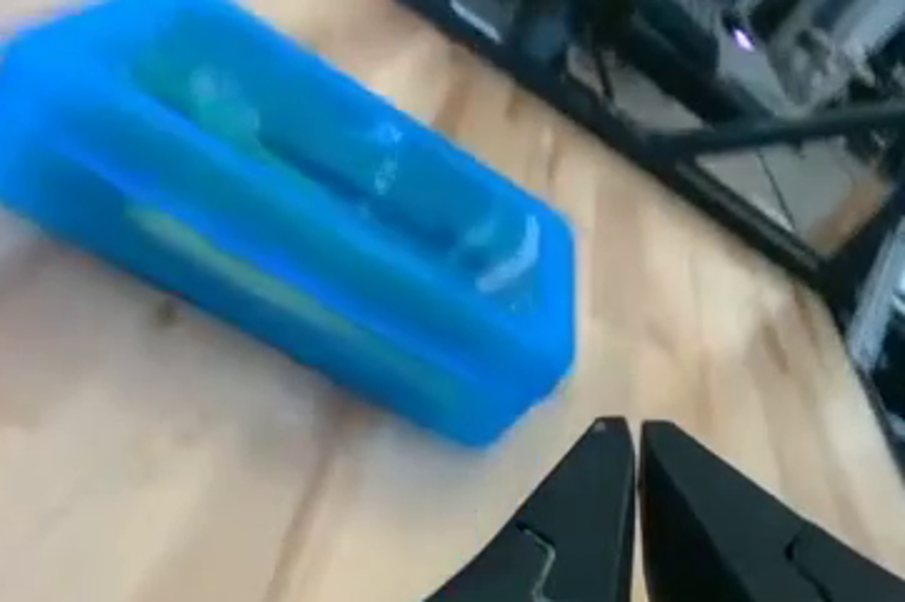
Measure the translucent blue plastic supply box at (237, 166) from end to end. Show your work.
Actual span ≈ 18.7 cm
Opposite edges: (2, 43), (573, 343)
Span in pixels = √((573 - 2)² + (343 - 43)²) = 645 px
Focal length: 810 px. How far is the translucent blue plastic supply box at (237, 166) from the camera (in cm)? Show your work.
Distance from the camera = focal length × actual span / span in pixels = 810 × 18.7 / 645 = 23.5 cm
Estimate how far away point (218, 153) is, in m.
0.230
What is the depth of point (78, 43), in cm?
23.3
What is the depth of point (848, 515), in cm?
39.6
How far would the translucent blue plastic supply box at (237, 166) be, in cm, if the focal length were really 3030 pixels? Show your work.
Distance from the camera = focal length × actual span / span in pixels = 3030 × 18.7 / 645 = 87.8 cm
